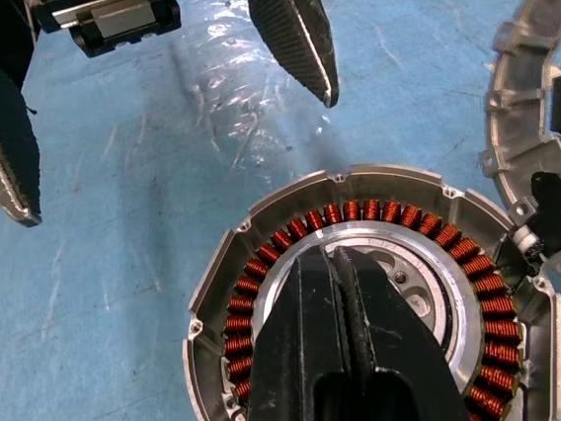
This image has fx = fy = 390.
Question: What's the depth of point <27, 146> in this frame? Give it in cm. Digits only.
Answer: 10

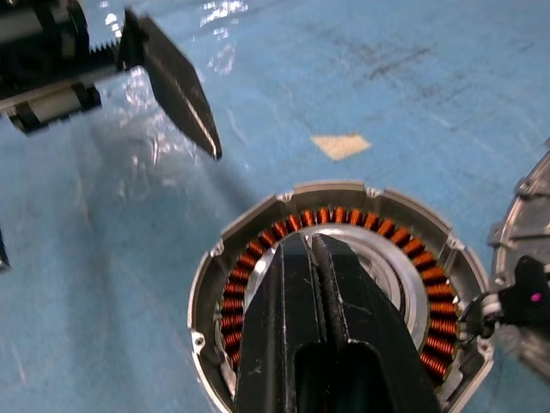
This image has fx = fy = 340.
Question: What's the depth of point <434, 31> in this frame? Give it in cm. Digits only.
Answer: 25

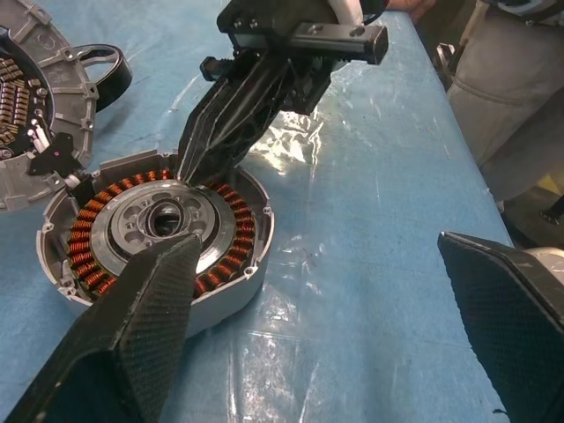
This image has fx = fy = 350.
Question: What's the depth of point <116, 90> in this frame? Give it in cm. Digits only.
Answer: 23

